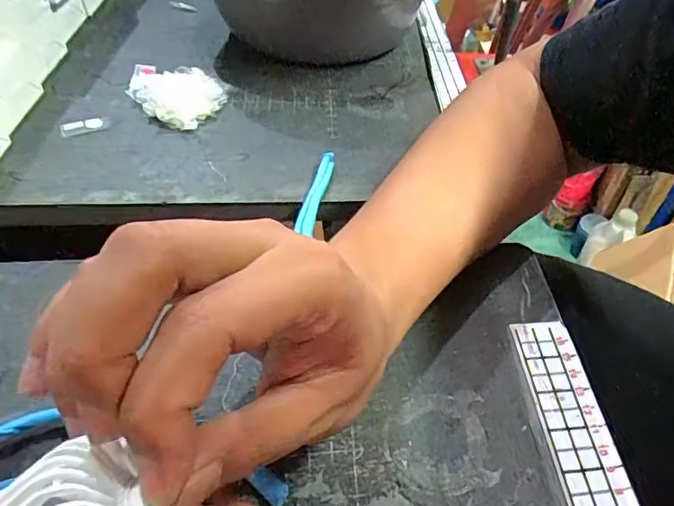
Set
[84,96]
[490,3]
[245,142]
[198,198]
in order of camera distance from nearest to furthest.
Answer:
[198,198], [245,142], [84,96], [490,3]

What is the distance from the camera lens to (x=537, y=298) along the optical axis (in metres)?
0.30

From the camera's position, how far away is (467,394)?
0.26 metres

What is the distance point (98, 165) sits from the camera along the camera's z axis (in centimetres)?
37.7

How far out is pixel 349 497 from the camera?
226 millimetres

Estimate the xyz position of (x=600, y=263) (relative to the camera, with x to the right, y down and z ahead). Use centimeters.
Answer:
(55.0, 2.3, 101.6)

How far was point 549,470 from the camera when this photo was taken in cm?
22.9

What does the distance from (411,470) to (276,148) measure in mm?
252

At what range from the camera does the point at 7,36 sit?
1.314ft

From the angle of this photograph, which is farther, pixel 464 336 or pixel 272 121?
pixel 272 121

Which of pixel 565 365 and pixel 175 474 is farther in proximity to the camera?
pixel 565 365

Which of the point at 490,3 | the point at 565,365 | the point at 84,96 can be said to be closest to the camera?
the point at 565,365

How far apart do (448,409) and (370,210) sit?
0.364 feet

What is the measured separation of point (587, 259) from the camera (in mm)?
1094

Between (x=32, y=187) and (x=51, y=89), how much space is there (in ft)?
0.42

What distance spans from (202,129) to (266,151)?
0.06m

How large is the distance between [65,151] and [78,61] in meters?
0.14

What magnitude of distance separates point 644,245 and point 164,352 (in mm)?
1034

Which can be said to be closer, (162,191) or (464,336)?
(464,336)

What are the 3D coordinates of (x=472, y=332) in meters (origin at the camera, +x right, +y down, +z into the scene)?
(0.076, 0.044, 0.281)

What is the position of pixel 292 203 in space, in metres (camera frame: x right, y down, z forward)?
(-0.028, -0.034, 0.356)

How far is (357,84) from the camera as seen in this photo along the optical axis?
1.502 feet

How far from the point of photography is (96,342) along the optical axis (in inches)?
5.06
